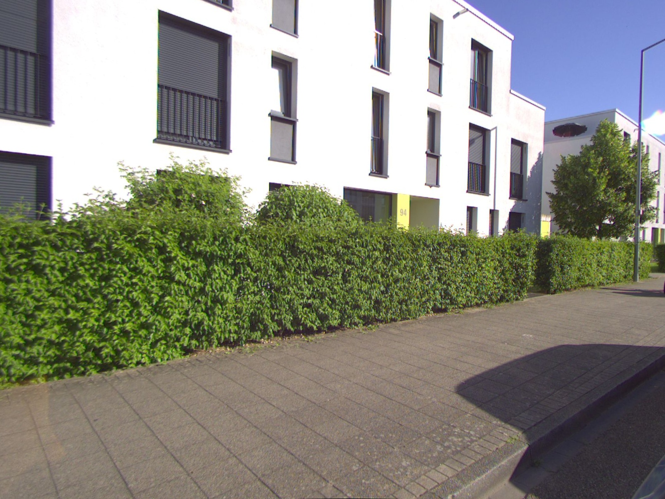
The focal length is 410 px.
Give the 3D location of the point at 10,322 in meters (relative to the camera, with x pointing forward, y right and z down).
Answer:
(3.72, -2.78, 0.61)

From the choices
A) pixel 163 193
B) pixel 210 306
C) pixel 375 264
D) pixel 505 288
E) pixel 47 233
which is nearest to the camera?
pixel 47 233

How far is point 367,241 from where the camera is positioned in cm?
618

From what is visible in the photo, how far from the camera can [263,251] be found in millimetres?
5204

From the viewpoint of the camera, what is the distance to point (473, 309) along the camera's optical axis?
26.1 ft

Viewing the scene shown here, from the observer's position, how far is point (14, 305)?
374cm

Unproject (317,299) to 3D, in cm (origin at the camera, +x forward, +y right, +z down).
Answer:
(579, -20, 67)

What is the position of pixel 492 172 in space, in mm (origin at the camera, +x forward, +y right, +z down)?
(15110, 5988, -2762)

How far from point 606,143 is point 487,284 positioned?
1258cm

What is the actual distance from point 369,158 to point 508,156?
7573mm

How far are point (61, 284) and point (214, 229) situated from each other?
1.52 m

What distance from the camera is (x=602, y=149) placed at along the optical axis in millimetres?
16786

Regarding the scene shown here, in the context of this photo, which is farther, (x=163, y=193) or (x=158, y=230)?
(x=163, y=193)

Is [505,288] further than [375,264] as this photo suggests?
Yes

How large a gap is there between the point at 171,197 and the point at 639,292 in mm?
12009

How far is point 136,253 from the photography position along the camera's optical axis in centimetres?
430

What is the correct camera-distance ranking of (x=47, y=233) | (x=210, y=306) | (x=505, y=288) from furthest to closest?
(x=505, y=288) > (x=210, y=306) > (x=47, y=233)

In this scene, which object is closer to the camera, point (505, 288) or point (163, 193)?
point (163, 193)

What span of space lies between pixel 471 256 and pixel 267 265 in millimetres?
4359

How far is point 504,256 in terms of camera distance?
28.8 ft

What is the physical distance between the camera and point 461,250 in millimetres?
7847

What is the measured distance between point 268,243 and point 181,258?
1.09m

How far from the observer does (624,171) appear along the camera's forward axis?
15.6 meters
